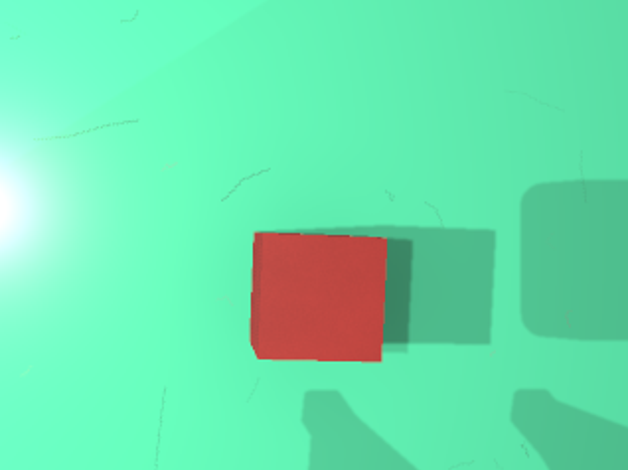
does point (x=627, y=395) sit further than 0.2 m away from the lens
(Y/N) Y
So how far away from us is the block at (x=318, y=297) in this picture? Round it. approximately 0.24 m
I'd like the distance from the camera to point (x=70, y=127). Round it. approximately 0.27 m
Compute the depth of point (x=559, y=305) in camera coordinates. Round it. approximately 0.30 m
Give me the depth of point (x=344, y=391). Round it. approximately 0.28 m
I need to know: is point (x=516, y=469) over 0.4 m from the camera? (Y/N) N
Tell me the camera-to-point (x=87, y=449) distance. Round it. approximately 0.27 m
